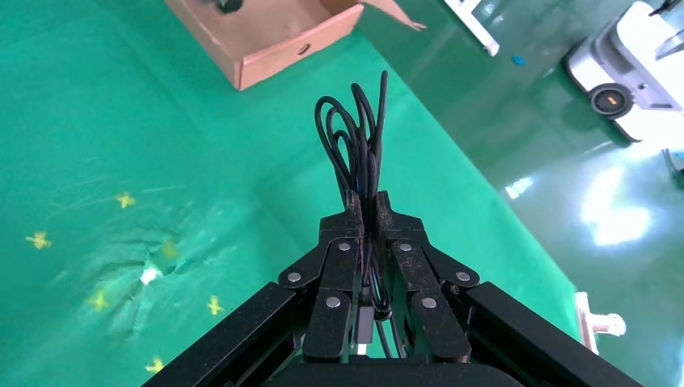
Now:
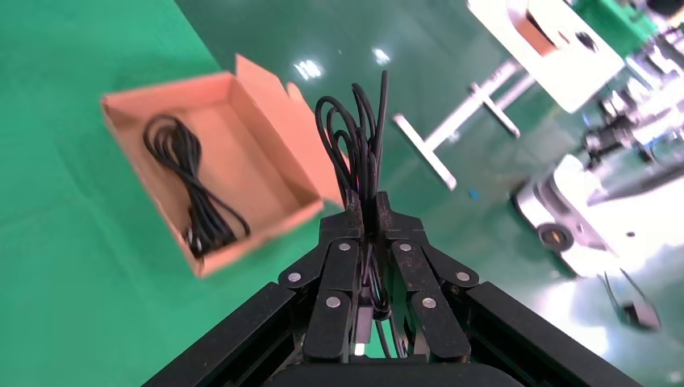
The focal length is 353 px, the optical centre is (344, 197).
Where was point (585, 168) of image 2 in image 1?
[658, 10]
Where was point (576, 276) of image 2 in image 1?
[631, 142]
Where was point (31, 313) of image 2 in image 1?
[80, 118]
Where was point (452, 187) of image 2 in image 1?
[494, 54]
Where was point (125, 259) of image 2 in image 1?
[159, 71]
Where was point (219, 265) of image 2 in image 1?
[257, 76]
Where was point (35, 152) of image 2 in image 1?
out of view
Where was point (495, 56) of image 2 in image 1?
out of view
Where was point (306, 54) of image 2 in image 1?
out of view
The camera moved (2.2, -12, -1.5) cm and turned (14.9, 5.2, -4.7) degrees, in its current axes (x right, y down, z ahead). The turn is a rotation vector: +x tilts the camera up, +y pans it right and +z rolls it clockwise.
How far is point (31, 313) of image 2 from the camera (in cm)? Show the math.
Same point in image 1: (80, 118)
Lens distortion: small
With the camera's turn undone = (80, 118) rotated by (-14.9, -5.2, 4.7) degrees = (40, 185)
Parallax in y = 185 - 313 = -128 px
Pixels from centre = 185 - 197 = -12 px
Depth = (focal length × move down - pixels from centre × move ahead) / parallax = (353 × (-12) - (-12) × (-1.5)) / (-128) = (-4236 - 18) / (-128) = -4254 / (-128) = 33.2 cm
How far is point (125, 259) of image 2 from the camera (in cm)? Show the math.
Same point in image 1: (159, 71)
Lens distortion: small
With the camera's turn undone = (159, 71) rotated by (-14.9, -5.2, 4.7) degrees = (137, 148)
Parallax in y = 148 - 259 = -111 px
Pixels from centre = 148 - 197 = -49 px
Depth = (focal length × move down - pixels from centre × move ahead) / parallax = (353 × (-12) - (-49) × (-1.5)) / (-111) = (-4236 - 73.5) / (-111) = -4309.5 / (-111) = 38.8 cm
